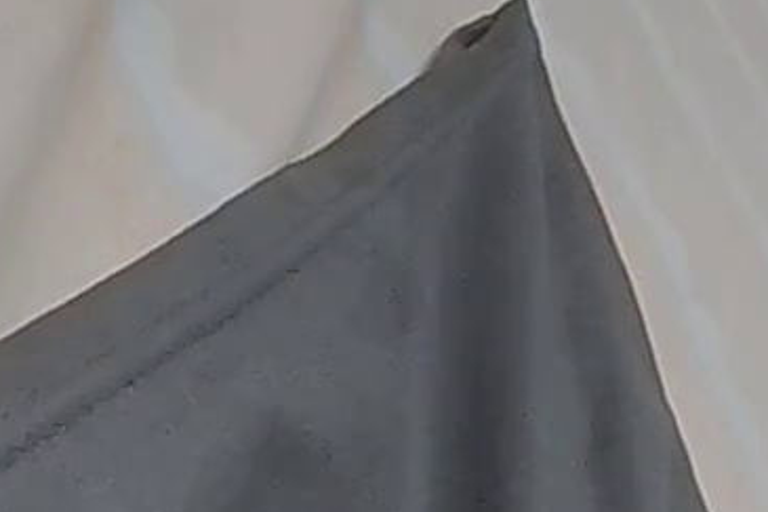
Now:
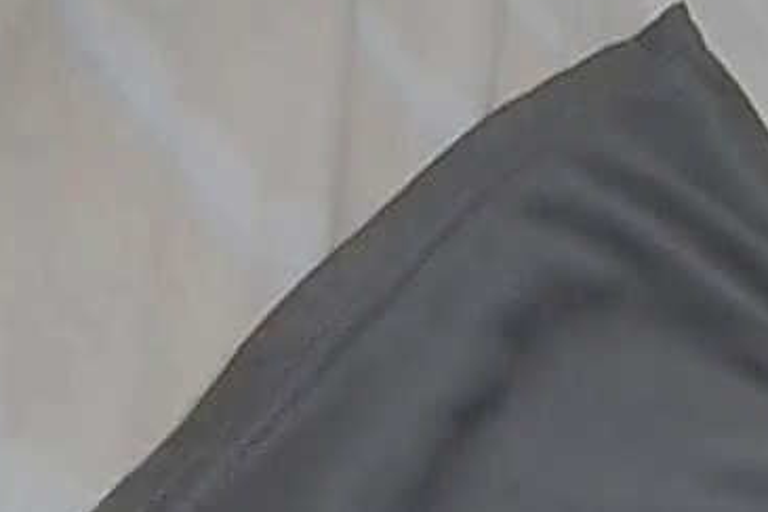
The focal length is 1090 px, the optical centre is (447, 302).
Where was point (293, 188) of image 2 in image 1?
out of view
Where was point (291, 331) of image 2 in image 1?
out of view
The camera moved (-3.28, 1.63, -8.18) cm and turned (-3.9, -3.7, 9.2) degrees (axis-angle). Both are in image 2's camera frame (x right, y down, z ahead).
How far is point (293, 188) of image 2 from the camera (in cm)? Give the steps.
Match in image 1: out of view, so can't triangulate
Depth ≈ 23.0 cm
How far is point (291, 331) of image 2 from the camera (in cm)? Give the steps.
Match in image 1: out of view, so can't triangulate
Depth ≈ 21.2 cm
